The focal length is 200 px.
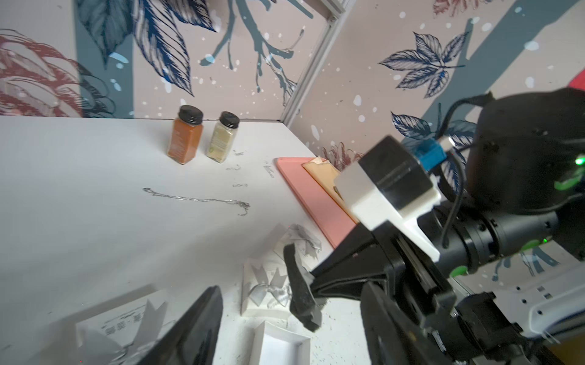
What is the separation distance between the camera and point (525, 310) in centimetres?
32.6

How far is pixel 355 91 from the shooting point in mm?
738

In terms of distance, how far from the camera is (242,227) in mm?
396

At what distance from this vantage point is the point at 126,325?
20.0cm

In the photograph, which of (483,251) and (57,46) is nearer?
(483,251)

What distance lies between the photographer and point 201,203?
0.39 metres

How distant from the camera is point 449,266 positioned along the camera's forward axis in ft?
0.53

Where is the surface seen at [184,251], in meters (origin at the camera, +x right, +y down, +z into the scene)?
(-0.162, 0.104, 0.311)

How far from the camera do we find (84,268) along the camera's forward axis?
0.795ft

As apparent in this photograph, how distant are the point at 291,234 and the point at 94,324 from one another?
0.27 m

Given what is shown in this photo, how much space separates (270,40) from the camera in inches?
24.62

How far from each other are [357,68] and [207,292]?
0.80 meters

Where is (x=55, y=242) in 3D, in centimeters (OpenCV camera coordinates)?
(-28.3, 7.2, 24.5)

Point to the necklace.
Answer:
[196, 199]

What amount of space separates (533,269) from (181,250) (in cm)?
87.8

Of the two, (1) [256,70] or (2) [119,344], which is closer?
(2) [119,344]

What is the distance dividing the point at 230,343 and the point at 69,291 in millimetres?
187

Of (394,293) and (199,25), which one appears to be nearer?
(394,293)
